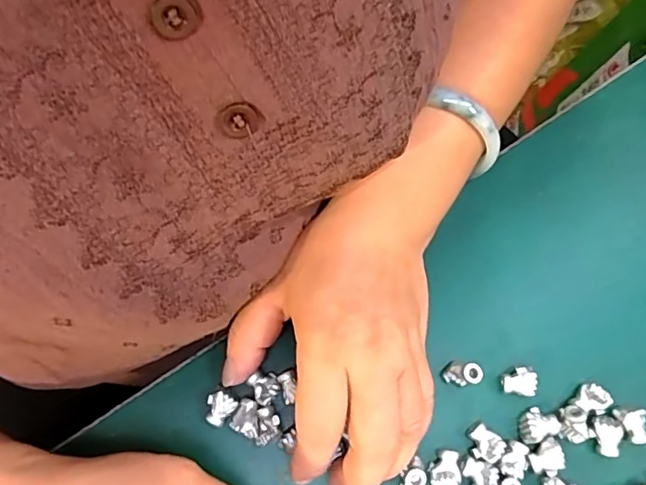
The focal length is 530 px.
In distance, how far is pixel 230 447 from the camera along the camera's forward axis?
0.26 m

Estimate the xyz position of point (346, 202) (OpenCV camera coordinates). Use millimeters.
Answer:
(11, -19, 246)

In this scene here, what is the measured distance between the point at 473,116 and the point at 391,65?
0.267ft

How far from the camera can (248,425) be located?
253mm

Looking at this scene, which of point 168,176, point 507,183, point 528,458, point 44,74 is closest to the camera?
point 44,74

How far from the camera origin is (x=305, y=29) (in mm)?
165

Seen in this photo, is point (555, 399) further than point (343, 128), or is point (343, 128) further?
point (555, 399)

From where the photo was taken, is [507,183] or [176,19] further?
[507,183]

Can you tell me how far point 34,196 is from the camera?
0.16 meters

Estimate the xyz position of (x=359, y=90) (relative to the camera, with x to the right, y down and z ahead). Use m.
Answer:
(0.013, -0.054, 0.187)

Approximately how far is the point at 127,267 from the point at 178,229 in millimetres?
22

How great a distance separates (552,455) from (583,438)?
0.055 feet

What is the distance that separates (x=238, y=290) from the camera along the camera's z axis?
224 mm

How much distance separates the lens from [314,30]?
0.17 m

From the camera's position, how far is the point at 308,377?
8.89 inches

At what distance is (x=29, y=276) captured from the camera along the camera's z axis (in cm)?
16.7

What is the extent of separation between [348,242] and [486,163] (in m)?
0.09

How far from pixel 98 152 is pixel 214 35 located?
0.168 feet

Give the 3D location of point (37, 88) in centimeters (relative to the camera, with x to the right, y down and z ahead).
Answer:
(-8.2, -4.4, 15.1)

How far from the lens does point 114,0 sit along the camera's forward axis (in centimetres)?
14.9

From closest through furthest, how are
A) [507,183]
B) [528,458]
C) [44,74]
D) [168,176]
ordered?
[44,74]
[168,176]
[528,458]
[507,183]

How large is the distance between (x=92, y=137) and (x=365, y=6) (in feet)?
0.32

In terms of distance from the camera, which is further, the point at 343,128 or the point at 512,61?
the point at 512,61
